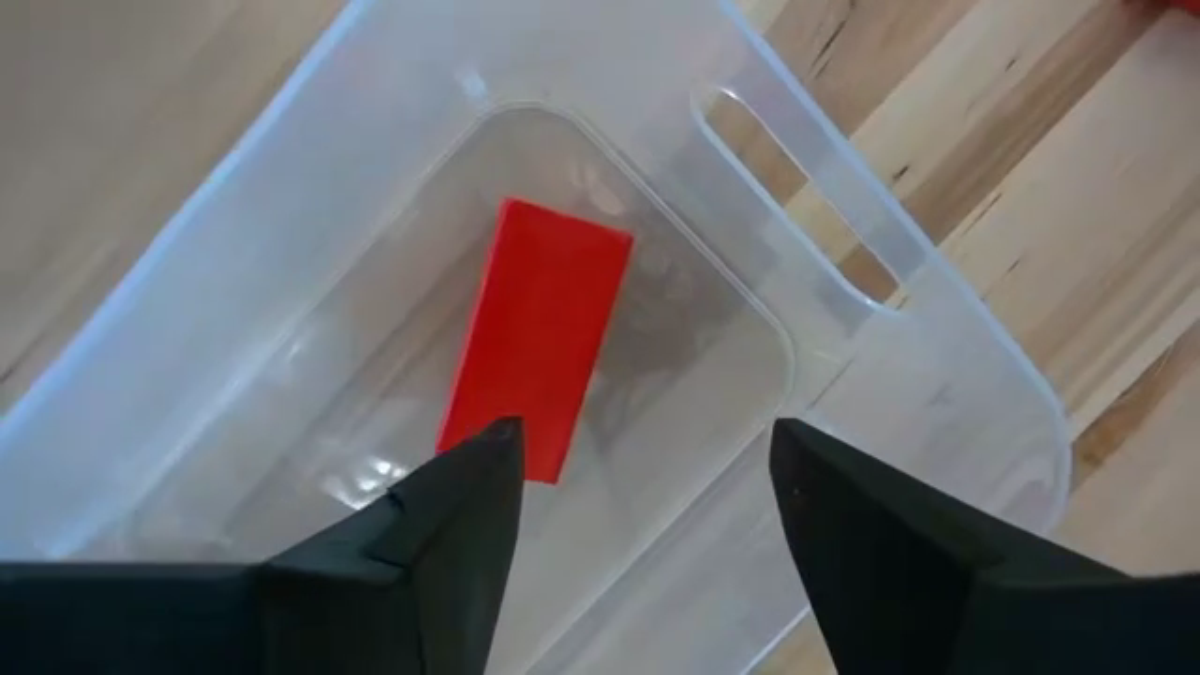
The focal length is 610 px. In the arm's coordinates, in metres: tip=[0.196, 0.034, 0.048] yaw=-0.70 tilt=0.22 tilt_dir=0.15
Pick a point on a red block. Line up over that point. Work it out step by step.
Red block: at (539, 338)
Where the gripper would land: (608, 370)
Offset right in the image ≈ -0.020 m
Offset up in the image ≈ 0.014 m
Image right, in the arm's axes = (cos(yaw), sin(yaw)) = (cos(-0.70), sin(-0.70)) = (0.765, -0.644)
Image up, in the arm's axes = (-sin(yaw), cos(yaw)) = (0.644, 0.765)
Move = offset right · image right + offset up · image up = -0.020 · (0.765, -0.644) + 0.014 · (0.644, 0.765) = (-0.006, 0.024) m
Goal = tip + move = (0.196, 0.034) + (-0.006, 0.024) = (0.190, 0.058) m
Distance to move = √((-0.006)² + 0.024²) = 0.025 m
Lined up before moving (within 0.02 m)? 0.025 ≥ 0.02, so no
